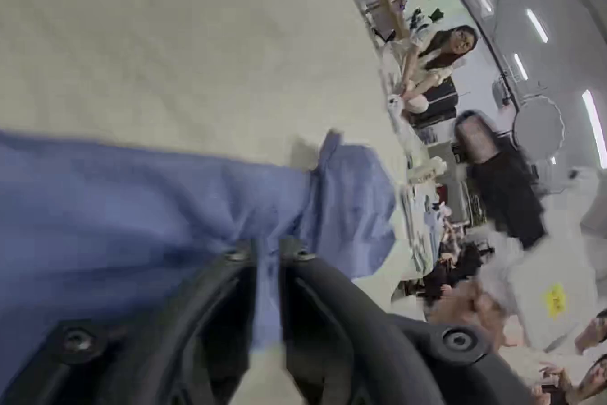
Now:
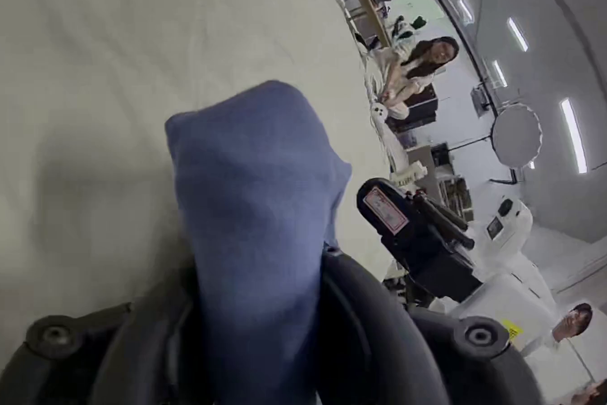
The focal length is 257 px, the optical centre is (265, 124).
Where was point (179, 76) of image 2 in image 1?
[135, 51]
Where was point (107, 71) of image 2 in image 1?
[47, 46]
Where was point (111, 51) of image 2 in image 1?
[55, 25]
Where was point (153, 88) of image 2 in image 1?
[100, 63]
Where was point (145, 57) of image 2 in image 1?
[95, 31]
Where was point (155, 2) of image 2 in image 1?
out of view
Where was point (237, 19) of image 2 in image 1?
out of view
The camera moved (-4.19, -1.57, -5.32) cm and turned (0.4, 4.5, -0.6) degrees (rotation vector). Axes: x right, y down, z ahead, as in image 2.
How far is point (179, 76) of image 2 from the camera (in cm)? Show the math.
Match in image 1: (135, 51)
Lens distortion: too large to triangulate
Depth ≈ 24.5 cm
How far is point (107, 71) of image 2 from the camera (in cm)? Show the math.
Match in image 1: (47, 46)
Lens distortion: too large to triangulate
Depth ≈ 17.8 cm
